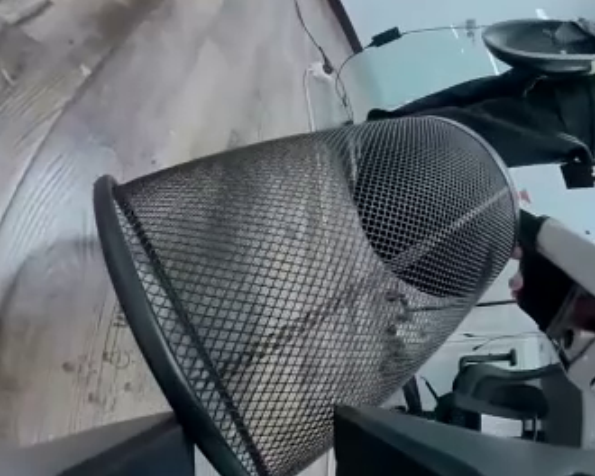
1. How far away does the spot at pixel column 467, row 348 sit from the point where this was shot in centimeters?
116 cm
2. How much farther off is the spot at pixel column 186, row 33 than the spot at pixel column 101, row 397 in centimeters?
20 cm
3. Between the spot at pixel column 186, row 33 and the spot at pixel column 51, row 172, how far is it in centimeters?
34 cm
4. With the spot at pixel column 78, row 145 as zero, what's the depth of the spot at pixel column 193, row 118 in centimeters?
15 cm
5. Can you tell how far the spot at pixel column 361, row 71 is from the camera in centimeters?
238 cm
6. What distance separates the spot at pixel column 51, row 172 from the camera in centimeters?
18 cm
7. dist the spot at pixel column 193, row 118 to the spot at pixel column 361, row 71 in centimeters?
256 cm
